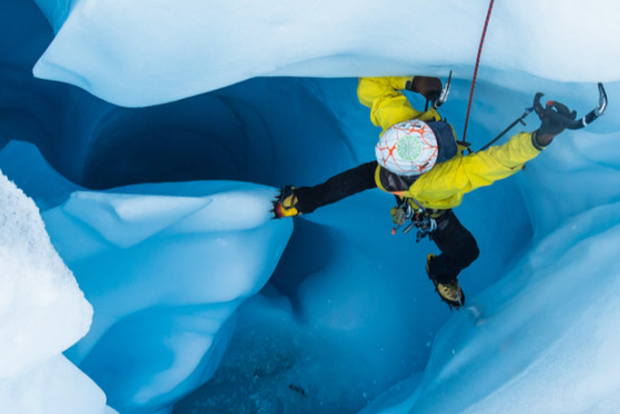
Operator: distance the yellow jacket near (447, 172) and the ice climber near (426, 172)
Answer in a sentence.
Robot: From the yellow jacket near (447, 172) to the ice climber near (426, 172) it is 0.10m.
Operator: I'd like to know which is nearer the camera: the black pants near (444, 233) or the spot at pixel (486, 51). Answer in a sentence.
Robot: Between the spot at pixel (486, 51) and the black pants near (444, 233), the nearer to the camera turns out to be the spot at pixel (486, 51).
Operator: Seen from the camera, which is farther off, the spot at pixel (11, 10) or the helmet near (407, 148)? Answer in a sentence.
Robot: For the spot at pixel (11, 10) versus the helmet near (407, 148), the deeper object is the spot at pixel (11, 10).
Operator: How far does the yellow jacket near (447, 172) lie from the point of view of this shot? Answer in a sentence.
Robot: The camera depth at the yellow jacket near (447, 172) is 3.19m.
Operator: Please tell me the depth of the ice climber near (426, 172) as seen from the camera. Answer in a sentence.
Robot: The z-distance from the camera to the ice climber near (426, 172) is 3.25m.
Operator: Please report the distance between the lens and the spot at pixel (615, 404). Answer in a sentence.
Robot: The spot at pixel (615, 404) is at a depth of 2.21m.
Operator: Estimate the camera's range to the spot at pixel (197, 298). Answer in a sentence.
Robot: The depth of the spot at pixel (197, 298) is 3.53m.
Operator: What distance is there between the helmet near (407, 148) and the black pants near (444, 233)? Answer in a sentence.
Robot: Going straight from the helmet near (407, 148) to the black pants near (444, 233) covers 0.80m.
